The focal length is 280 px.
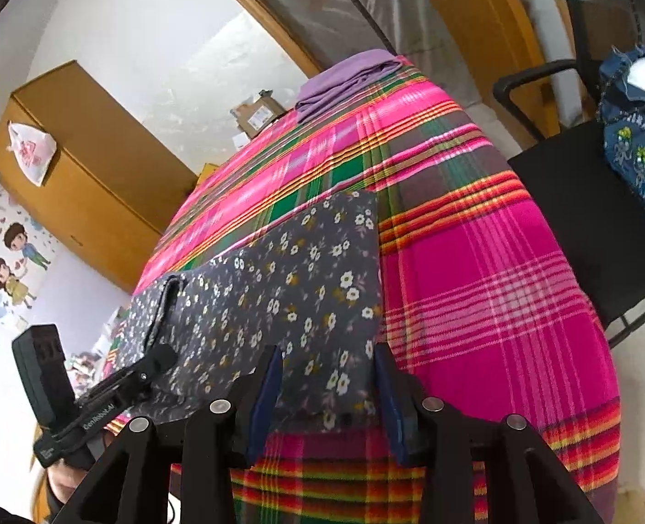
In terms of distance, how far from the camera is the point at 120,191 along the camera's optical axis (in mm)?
1155

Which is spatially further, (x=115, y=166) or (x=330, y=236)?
(x=115, y=166)

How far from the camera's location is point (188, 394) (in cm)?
17.0

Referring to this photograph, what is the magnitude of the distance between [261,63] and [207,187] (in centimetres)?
93.3

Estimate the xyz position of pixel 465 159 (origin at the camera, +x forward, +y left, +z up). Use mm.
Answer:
(172, -100, 74)

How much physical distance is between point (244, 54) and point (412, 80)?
1257 millimetres

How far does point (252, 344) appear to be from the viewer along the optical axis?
16.2 cm

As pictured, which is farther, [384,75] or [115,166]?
[115,166]

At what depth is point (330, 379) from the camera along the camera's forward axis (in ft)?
0.378

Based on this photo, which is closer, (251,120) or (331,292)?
(331,292)

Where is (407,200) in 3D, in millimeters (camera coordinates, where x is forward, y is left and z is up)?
(185, -58, 42)

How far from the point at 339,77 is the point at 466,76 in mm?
1529

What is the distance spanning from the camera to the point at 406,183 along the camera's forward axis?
0.646 ft

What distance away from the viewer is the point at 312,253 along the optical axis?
0.563ft

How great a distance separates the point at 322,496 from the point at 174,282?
29.9 cm

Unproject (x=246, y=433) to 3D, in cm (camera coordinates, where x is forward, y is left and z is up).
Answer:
(6.9, 2.3, -4.9)

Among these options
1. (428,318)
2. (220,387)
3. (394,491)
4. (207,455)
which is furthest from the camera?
(220,387)

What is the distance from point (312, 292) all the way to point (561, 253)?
13.3 centimetres

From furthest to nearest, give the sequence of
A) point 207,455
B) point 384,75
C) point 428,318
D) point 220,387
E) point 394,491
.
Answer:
point 384,75
point 220,387
point 428,318
point 394,491
point 207,455

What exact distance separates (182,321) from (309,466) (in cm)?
20.7

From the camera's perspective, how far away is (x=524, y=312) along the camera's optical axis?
96mm

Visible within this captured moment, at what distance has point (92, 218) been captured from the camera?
112.9 centimetres

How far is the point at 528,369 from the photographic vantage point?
8.3 centimetres
